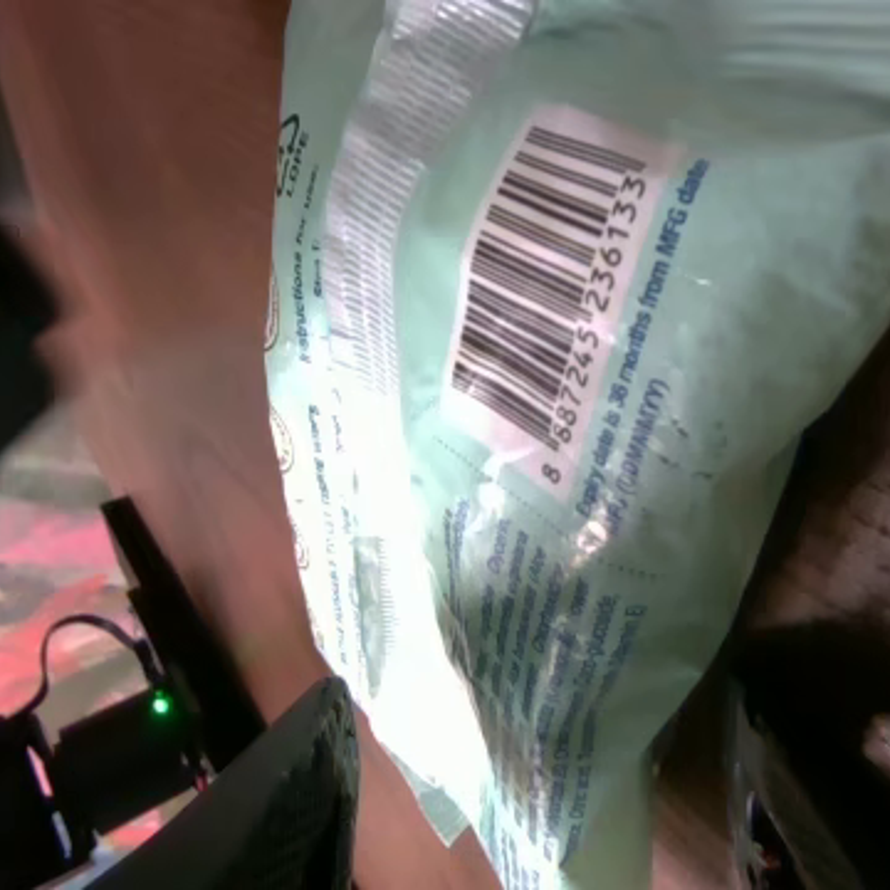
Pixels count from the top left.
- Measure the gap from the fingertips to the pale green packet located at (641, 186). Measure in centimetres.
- That's about 6.4 centimetres.
